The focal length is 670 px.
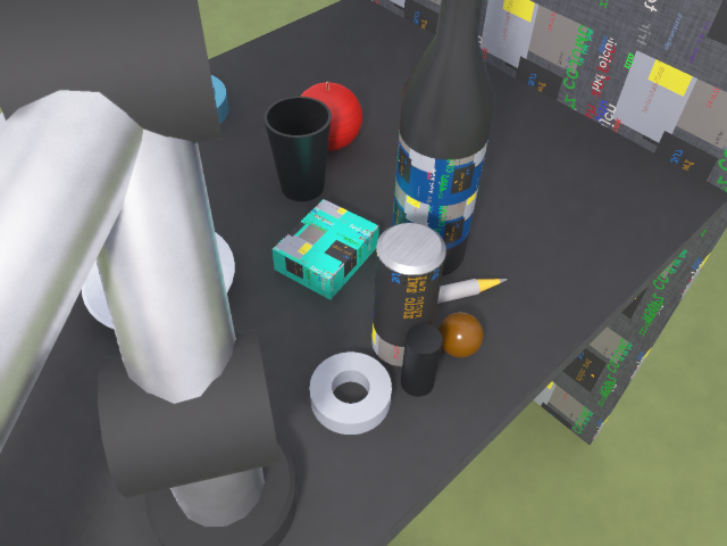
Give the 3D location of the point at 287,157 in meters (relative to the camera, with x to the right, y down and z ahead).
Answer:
(-0.076, -0.116, 0.672)

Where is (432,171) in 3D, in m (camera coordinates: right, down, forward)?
(0.057, -0.085, 0.556)

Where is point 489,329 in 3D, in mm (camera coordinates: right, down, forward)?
(117, 52, 620)

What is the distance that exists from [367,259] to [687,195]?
14.68 inches

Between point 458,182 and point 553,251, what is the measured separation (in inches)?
6.86

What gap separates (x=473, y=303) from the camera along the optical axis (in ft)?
2.10

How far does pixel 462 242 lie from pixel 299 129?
0.718 feet

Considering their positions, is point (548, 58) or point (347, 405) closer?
point (347, 405)

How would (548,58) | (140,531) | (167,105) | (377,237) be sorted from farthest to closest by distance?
(548,58) > (377,237) > (140,531) > (167,105)

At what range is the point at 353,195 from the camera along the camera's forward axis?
734mm

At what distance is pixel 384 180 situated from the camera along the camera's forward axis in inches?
29.56

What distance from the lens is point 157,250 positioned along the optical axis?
0.33m

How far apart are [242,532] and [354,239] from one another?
292 mm

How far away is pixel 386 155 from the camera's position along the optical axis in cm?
77.9

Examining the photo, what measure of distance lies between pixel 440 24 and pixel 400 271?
0.18 metres

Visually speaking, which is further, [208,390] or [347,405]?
[347,405]

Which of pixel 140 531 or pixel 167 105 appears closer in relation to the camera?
pixel 167 105

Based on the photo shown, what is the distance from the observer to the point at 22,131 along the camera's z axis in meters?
0.28

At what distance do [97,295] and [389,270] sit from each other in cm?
29.2

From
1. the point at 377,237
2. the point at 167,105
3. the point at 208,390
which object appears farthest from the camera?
the point at 377,237

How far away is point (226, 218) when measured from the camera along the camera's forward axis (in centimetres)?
70.7

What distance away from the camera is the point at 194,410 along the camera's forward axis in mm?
362

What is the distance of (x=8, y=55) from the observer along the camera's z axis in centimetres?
27.8
